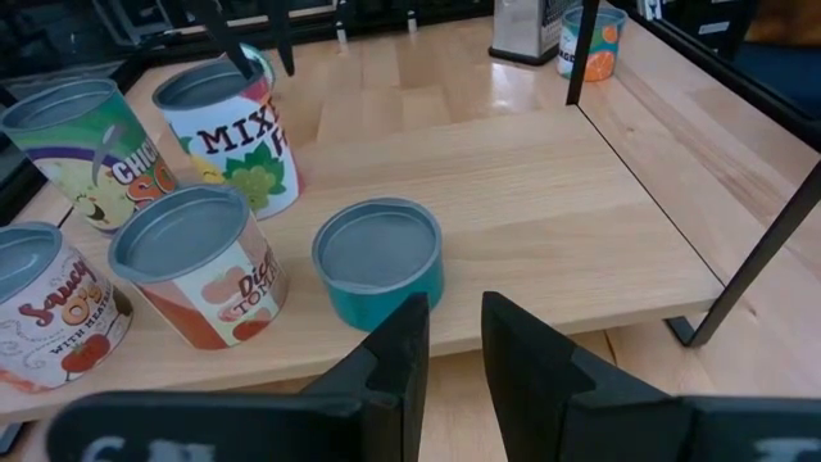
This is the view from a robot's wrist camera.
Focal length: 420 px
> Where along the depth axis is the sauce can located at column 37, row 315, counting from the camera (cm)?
Its depth is about 18 cm.
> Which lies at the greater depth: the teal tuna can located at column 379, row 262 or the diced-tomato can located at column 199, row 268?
The teal tuna can, it's more distant.
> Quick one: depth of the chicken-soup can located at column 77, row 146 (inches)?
I'd estimate 9 in.
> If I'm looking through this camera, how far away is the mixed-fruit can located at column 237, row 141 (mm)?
Around 240 mm.
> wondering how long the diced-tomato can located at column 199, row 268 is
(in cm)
Estimated 8 cm.
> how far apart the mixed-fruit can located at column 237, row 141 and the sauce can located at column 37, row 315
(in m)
roughly 0.12 m
